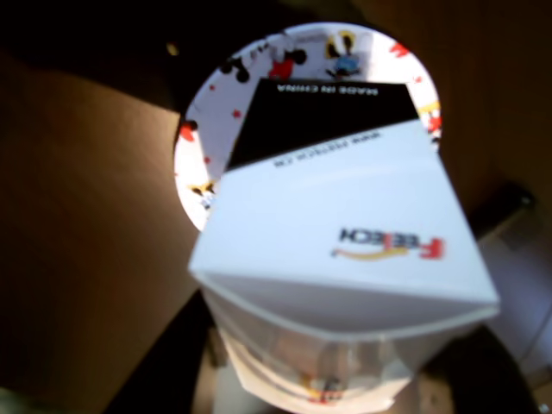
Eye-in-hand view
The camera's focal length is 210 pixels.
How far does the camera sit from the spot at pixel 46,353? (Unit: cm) roughly 23 centimeters
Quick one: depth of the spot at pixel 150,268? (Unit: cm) roughly 19 centimeters
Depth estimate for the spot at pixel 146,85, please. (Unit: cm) roughly 14 centimeters
